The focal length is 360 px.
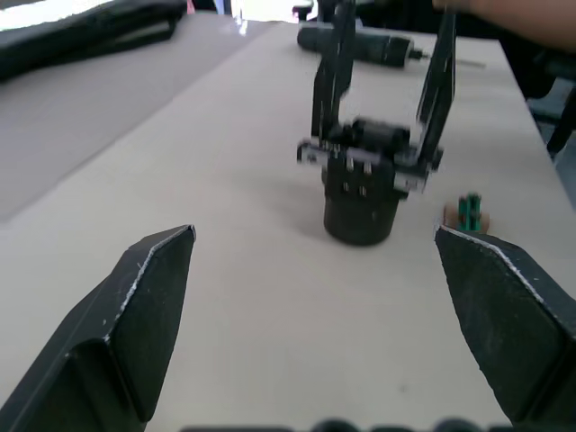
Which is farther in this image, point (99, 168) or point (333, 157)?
point (99, 168)

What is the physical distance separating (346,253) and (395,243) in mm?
36

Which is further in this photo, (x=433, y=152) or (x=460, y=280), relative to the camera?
(x=433, y=152)

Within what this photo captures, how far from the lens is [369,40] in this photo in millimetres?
490

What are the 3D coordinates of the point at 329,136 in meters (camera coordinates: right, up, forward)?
(0.025, 0.046, 0.211)

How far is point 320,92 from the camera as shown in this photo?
0.630 ft

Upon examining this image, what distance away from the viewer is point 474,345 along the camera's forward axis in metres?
0.082

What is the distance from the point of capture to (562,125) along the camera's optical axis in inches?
33.42

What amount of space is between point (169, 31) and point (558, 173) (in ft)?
1.910

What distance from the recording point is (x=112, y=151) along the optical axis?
1.092ft

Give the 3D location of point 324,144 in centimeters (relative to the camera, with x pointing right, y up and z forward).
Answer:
(2.2, 4.1, 21.1)

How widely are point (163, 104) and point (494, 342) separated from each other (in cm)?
41.4

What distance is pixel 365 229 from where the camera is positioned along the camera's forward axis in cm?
22.1

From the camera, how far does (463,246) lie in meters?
0.087

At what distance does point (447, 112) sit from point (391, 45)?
35.4 cm

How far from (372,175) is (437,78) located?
56 millimetres

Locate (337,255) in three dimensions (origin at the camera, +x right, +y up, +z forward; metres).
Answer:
(0.032, -0.027, 0.232)

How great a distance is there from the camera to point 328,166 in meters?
0.204

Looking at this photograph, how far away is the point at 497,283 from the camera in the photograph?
0.073 meters

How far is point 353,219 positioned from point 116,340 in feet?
0.568

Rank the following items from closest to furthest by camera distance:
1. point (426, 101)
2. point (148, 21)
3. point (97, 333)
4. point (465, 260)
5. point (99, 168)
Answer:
point (97, 333), point (465, 260), point (426, 101), point (99, 168), point (148, 21)

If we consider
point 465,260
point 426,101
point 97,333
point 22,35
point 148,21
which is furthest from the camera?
point 148,21

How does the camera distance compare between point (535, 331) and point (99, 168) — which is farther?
point (99, 168)
